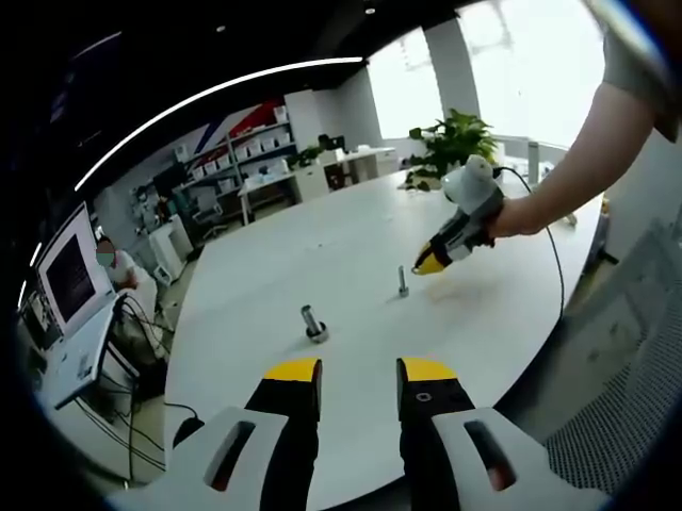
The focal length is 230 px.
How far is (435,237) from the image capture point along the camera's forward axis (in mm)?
359

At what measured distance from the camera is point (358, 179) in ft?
12.296

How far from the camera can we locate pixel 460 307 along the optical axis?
1.167ft

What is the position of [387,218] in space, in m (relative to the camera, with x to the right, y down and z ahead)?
(0.105, -0.142, 0.748)

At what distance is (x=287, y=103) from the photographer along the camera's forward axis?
168.78 inches

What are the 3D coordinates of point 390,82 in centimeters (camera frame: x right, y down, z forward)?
(60.4, -314.6, 303.8)

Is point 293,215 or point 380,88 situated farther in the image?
point 380,88

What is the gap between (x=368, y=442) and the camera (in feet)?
0.667

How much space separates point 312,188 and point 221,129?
3677mm

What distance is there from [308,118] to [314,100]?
53.3 centimetres

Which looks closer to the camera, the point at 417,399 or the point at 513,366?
the point at 417,399

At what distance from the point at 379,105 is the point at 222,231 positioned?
3983 mm

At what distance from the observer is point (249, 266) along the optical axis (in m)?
0.658

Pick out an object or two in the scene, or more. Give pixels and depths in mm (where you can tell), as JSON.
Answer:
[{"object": "grey mesh chair", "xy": [629, 372]}, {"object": "round white table", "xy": [321, 250], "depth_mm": 642}, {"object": "thin threaded stud", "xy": [403, 282], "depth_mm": 400}, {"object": "monitor", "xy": [68, 274]}, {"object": "potted plant", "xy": [453, 144], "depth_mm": 785}]

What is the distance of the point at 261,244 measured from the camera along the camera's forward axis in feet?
2.621

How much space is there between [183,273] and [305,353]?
3663 mm

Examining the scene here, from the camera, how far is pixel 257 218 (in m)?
3.975
